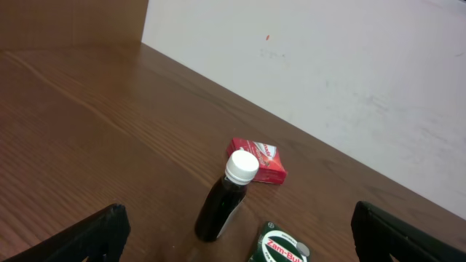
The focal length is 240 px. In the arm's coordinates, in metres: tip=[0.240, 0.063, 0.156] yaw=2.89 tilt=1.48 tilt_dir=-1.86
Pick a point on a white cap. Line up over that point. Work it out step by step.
White cap: at (242, 168)
Where the gripper would land: below the picture
Gap right in the picture ≈ 0.030 m
Gap up in the picture ≈ 0.104 m
Picture right, in the arm's axes = (cos(yaw), sin(yaw)) = (cos(2.89), sin(2.89)) = (-0.969, 0.249)
Picture up, in the arm's axes = (-sin(yaw), cos(yaw)) = (-0.249, -0.969)
Move = gap right · picture right + gap up · picture up = 0.030 · (-0.969, 0.249) + 0.104 · (-0.249, -0.969) = (-0.055, -0.093) m
New position = tip + move = (0.240, 0.063) + (-0.055, -0.093) = (0.185, -0.030) m
Length of the move = √((-0.055)² + (-0.093)²) = 0.108 m
Lined up already (within 0.02 m)? 0.108 ≥ 0.02, so no
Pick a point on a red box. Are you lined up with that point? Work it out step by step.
Red box: at (272, 173)
Where the gripper would land: below the picture
Gap right in the picture ≈ 0.121 m
Gap up in the picture ≈ 0.222 m
Picture right, in the arm's axes = (cos(yaw), sin(yaw)) = (cos(2.89), sin(2.89)) = (-0.969, 0.249)
Picture up, in the arm's axes = (-sin(yaw), cos(yaw)) = (-0.249, -0.969)
Move = gap right · picture right + gap up · picture up = 0.121 · (-0.969, 0.249) + 0.222 · (-0.249, -0.969) = (-0.173, -0.185) m
New position = tip + move = (0.240, 0.063) + (-0.173, -0.185) = (0.067, -0.122) m
Length of the move = √((-0.173)² + (-0.185)²) = 0.253 m
Lined up (within 0.02 m)? 0.253 ≥ 0.02, so no
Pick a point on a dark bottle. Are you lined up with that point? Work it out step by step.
Dark bottle: at (227, 193)
Where the gripper would land: below the picture
Gap right in the picture ≈ 0.029 m
Gap up in the picture ≈ 0.099 m
Picture right, in the arm's axes = (cos(yaw), sin(yaw)) = (cos(2.89), sin(2.89)) = (-0.969, 0.249)
Picture up, in the arm's axes = (-sin(yaw), cos(yaw)) = (-0.249, -0.969)
Move = gap right · picture right + gap up · picture up = 0.029 · (-0.969, 0.249) + 0.099 · (-0.249, -0.969) = (-0.053, -0.089) m
New position = tip + move = (0.240, 0.063) + (-0.053, -0.089) = (0.187, -0.026) m
Length of the move = √((-0.053)² + (-0.089)²) = 0.104 m
Lined up (within 0.02 m)? 0.104 ≥ 0.02, so no
